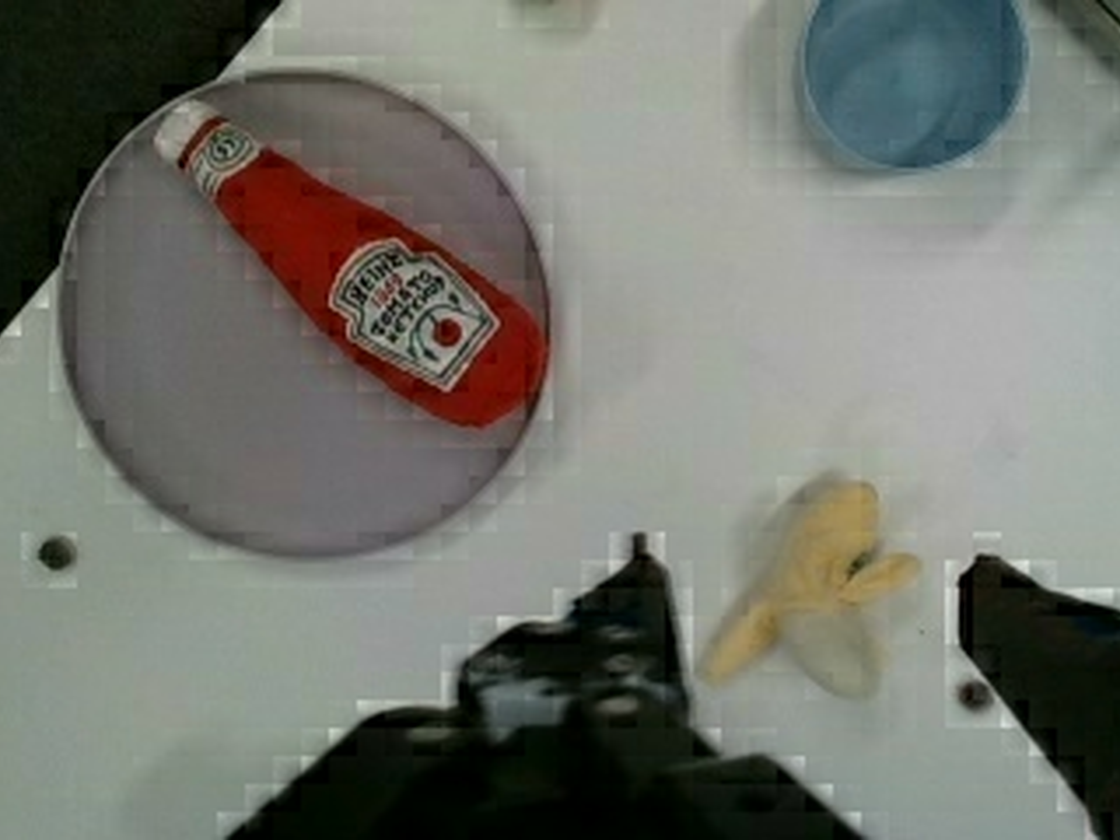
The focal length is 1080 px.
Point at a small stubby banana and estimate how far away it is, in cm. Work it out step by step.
Location: (813, 593)
Endpoints: (767, 567), (879, 645)
Apparent span = sqrt((879 - 767)**2 + (645 - 567)**2) = 136 px
Actual span ~ 7.2 cm
Depth = focal length * actual span / apparent span = 1080 * 7.2 / 136 = 57.2 cm
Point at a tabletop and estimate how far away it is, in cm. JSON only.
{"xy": [988, 369], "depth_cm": 58.2}
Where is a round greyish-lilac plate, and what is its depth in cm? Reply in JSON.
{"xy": [159, 435], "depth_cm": 57.4}
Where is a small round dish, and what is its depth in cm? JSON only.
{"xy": [911, 82], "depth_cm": 57.3}
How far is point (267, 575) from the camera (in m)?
0.574
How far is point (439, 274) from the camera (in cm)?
51.9
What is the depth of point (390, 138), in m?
0.576
